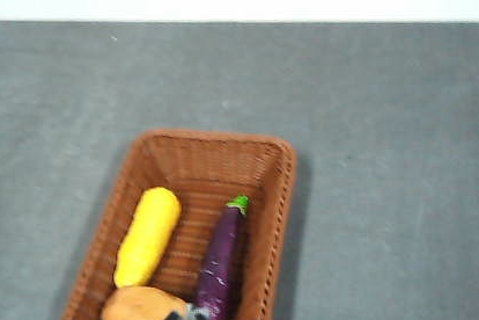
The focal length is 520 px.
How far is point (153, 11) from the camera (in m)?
0.848
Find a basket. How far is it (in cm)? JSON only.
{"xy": [208, 166], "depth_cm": 62.8}
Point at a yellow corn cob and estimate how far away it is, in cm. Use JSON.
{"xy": [156, 211], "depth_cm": 56.2}
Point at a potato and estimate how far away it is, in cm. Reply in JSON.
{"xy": [133, 311], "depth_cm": 48.1}
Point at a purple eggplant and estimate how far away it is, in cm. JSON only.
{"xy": [213, 282], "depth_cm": 51.2}
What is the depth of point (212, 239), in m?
0.548
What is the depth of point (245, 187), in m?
0.631
